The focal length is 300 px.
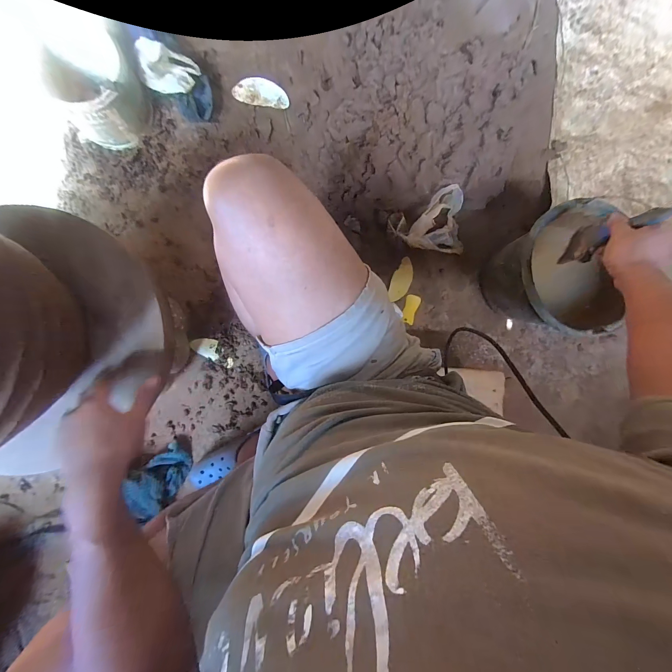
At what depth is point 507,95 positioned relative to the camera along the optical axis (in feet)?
2.085

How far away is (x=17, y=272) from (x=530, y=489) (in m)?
0.504

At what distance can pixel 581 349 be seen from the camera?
32.44 inches

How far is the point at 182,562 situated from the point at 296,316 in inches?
13.80

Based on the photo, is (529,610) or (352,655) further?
(352,655)

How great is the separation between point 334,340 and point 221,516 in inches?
12.08

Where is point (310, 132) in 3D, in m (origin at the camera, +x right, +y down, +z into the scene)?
(-0.065, -0.515, 0.748)

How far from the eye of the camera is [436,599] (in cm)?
14.2

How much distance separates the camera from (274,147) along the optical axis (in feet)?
2.435

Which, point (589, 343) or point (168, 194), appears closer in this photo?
point (168, 194)

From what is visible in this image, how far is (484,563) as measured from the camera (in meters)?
0.145

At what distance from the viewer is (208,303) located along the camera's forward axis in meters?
0.751

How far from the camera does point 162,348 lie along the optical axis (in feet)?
1.534

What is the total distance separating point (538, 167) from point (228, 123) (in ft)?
2.689

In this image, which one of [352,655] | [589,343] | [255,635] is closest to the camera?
[352,655]

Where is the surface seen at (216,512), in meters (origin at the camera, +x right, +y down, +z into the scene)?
(-0.173, 0.256, 0.429)

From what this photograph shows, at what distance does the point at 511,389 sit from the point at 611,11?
1078 millimetres

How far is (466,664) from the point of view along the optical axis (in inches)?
4.77

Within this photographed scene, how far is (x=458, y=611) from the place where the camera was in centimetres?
13.5

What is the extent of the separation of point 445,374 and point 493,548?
38.1cm

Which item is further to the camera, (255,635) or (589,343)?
(589,343)

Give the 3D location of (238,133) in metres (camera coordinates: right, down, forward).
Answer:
(-0.240, -0.496, 0.725)

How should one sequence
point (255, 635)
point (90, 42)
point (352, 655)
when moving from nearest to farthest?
point (352, 655), point (255, 635), point (90, 42)
